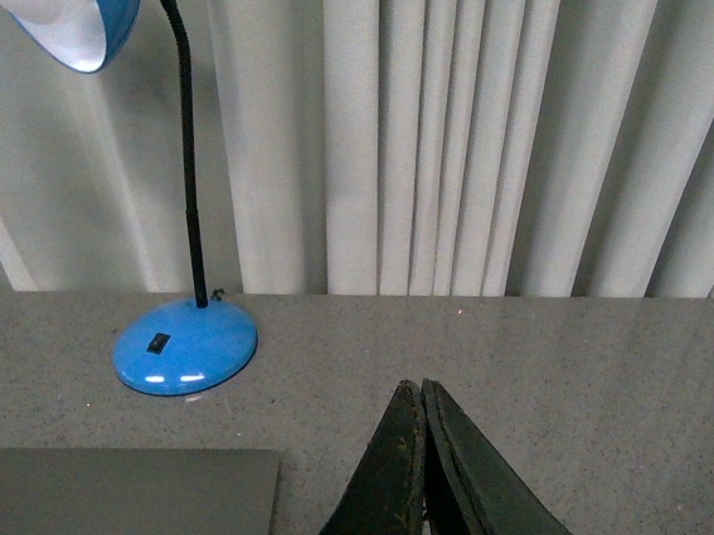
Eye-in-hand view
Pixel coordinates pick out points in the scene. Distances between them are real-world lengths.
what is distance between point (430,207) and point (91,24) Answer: 33.6 cm
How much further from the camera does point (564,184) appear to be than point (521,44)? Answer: 9.3 cm
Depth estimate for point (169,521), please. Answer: 34.1 cm
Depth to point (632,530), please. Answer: 34.1 cm
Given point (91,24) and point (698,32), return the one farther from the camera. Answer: point (698,32)
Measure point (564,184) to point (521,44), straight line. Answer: 16.2 cm
